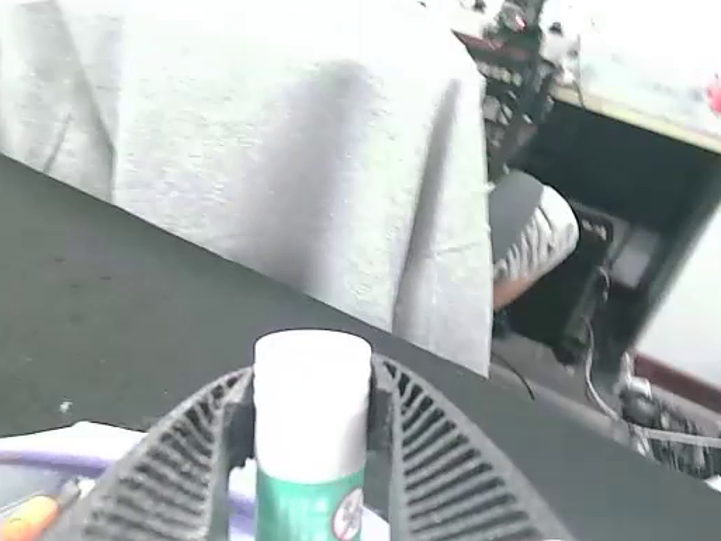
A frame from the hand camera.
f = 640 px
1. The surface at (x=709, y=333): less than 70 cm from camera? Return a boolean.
false
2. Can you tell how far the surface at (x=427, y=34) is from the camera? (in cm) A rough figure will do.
47 cm
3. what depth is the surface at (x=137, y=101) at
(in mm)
471 mm
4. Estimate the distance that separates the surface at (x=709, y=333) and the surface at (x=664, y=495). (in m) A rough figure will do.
1.19 m
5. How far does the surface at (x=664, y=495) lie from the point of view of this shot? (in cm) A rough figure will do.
37 cm
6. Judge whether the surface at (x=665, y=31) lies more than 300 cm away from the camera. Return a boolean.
false
